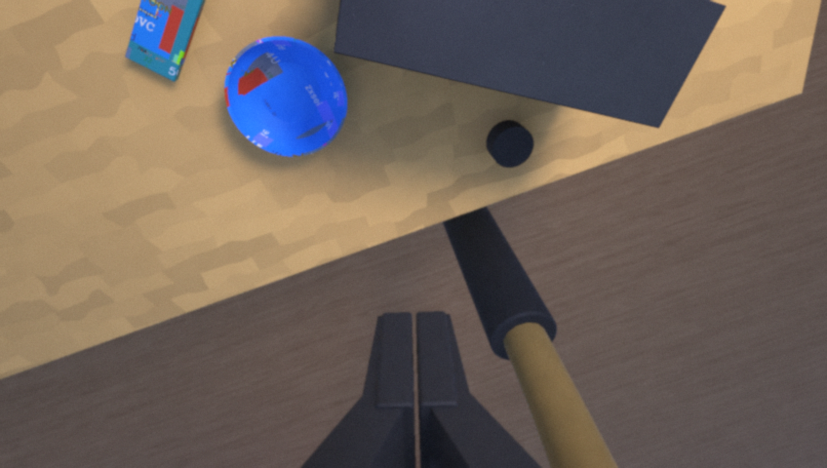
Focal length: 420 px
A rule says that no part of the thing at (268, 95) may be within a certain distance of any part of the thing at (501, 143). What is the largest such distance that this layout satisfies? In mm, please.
138

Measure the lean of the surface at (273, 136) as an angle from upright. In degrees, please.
41

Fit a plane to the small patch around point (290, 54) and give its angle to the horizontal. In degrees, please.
43

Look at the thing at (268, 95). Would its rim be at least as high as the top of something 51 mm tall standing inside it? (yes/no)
no

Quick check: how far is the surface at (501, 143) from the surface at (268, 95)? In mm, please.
211

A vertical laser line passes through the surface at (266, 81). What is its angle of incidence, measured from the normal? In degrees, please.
1

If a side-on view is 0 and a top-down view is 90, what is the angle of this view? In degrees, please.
56

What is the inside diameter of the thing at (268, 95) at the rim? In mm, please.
90

